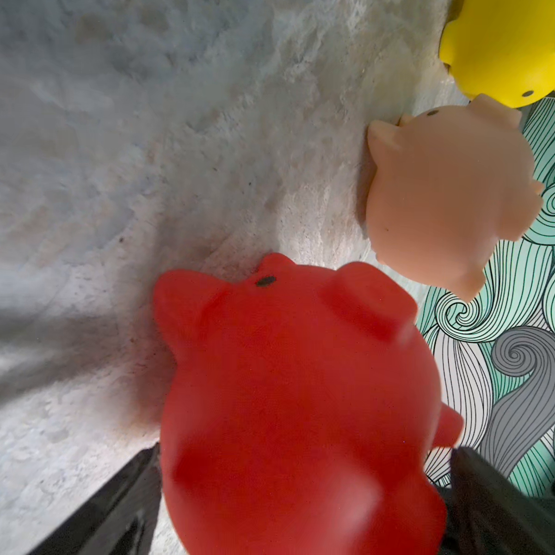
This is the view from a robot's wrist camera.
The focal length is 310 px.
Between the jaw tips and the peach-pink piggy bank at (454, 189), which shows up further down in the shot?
In the shot, the jaw tips appear further down.
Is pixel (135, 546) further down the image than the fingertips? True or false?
True.
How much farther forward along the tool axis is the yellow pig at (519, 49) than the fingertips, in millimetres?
219 millimetres along the approach axis.
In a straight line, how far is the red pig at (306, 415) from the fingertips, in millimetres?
My estimate: 21 millimetres.
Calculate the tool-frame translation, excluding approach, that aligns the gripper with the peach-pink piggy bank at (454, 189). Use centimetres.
Move 9.0 centimetres right and 5.1 centimetres up.
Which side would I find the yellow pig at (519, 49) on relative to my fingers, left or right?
Right, judging by the image.
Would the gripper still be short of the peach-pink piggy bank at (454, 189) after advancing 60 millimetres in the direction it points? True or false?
True
